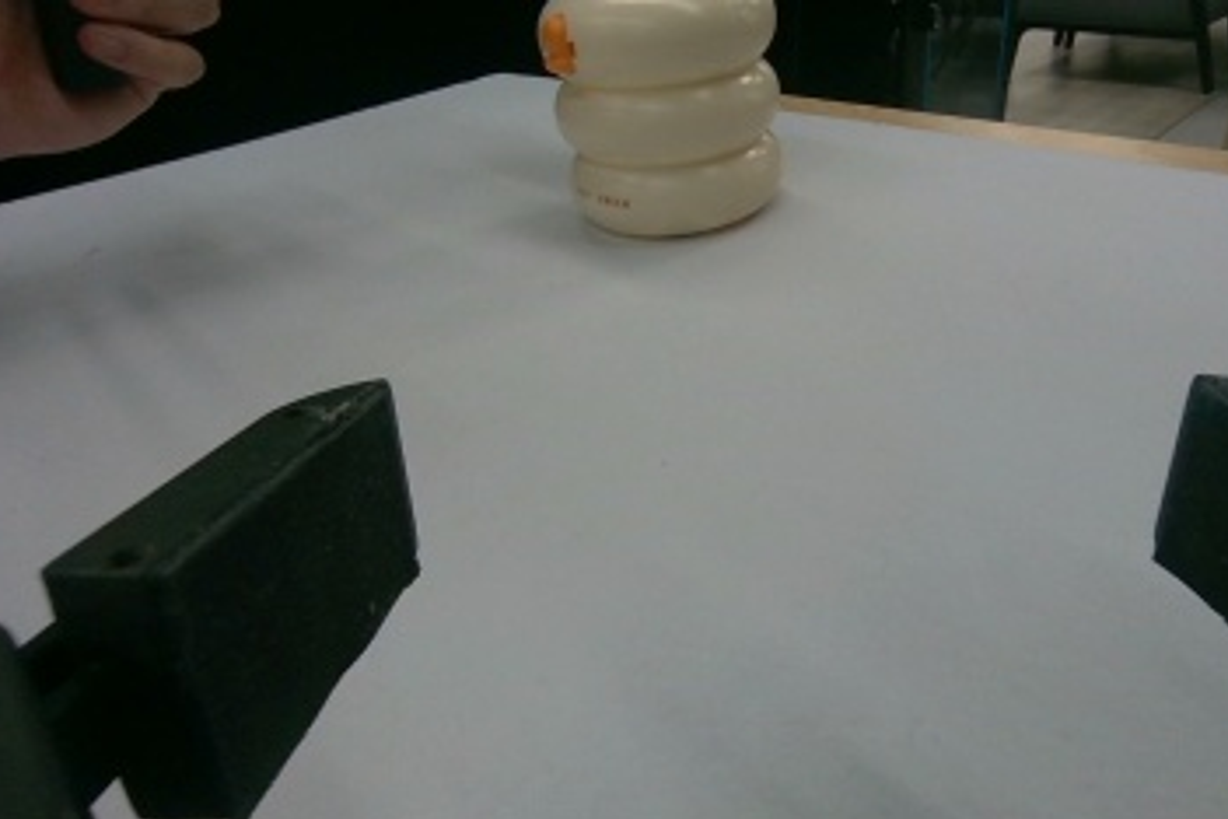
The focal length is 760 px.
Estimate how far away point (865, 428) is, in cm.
22.3
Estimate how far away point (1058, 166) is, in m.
0.385
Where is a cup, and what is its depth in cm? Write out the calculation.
Pixel: (673, 113)
Endpoints: (558, 119), (771, 119)
Span in the image = 771 - 558 = 213 px
Physical span ≈ 9.3 cm
Distance from the camera = focal length * physical span / span in the image = 760 * 9.3 / 213 = 33.2 cm
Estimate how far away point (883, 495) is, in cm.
19.9
